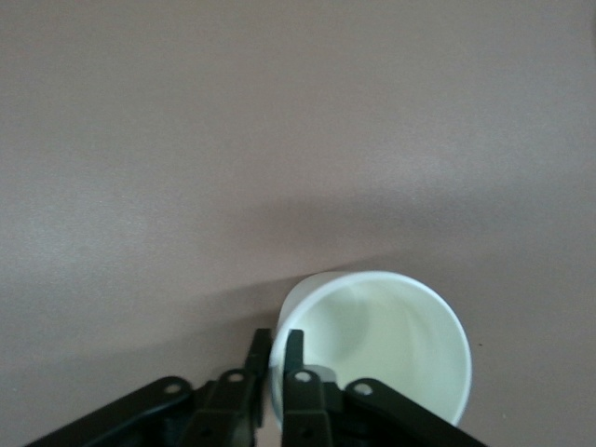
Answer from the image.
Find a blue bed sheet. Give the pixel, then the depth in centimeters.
Not in frame.

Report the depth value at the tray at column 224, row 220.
No tray visible.

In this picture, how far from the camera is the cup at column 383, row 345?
About 20.3 centimetres.

